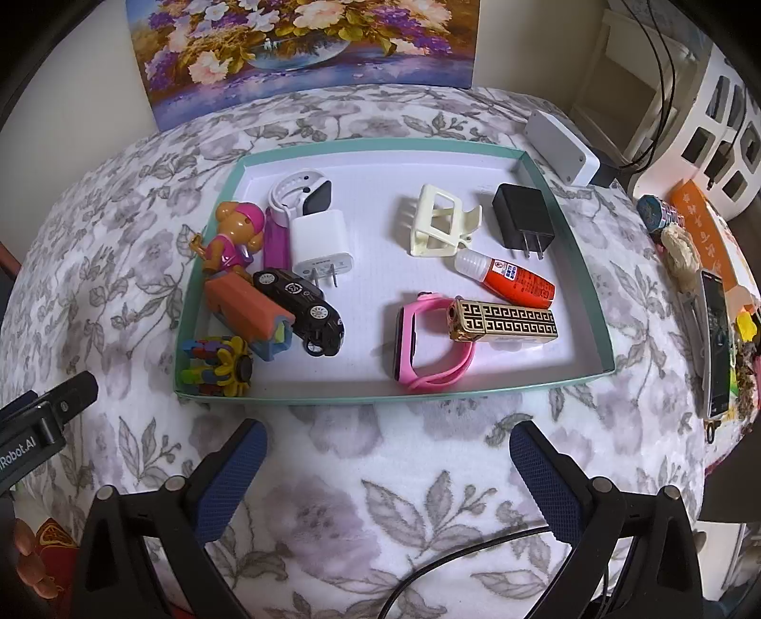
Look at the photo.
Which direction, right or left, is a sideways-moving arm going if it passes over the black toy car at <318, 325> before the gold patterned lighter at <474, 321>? right
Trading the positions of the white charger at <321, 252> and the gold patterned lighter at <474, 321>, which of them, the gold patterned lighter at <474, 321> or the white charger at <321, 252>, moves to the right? the white charger
